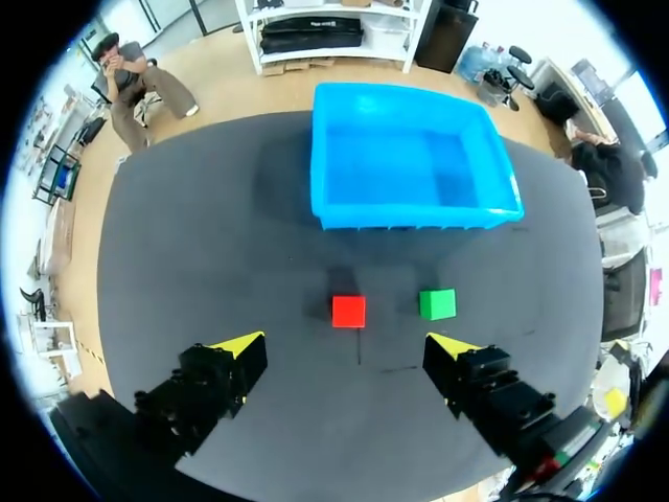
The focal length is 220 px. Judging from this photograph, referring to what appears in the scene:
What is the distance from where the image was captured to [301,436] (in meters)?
0.200

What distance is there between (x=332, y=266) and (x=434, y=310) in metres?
0.116

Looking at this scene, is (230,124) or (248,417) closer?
(248,417)

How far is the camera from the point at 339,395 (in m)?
0.212

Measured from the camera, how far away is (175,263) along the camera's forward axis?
0.724 ft

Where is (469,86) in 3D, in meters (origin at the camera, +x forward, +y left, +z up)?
(1.233, -1.078, 1.459)

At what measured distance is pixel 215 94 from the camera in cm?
111.4

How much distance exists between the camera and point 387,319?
228 millimetres

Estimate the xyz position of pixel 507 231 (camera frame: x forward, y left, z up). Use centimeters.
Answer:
(25.4, -23.5, 3.5)

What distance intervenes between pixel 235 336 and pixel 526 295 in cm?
39.5

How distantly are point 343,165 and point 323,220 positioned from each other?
8.8cm

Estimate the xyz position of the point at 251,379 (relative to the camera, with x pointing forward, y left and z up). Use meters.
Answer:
(0.084, 0.043, -0.057)

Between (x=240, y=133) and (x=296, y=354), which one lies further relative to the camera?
(x=240, y=133)

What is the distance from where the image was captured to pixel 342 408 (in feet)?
0.690

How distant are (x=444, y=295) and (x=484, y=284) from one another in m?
0.084

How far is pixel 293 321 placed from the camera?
0.222 meters

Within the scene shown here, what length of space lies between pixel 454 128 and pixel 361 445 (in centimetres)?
45.2

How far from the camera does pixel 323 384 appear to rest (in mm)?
213

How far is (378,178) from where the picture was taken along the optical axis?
25.0cm

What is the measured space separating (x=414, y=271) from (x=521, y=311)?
0.623 ft
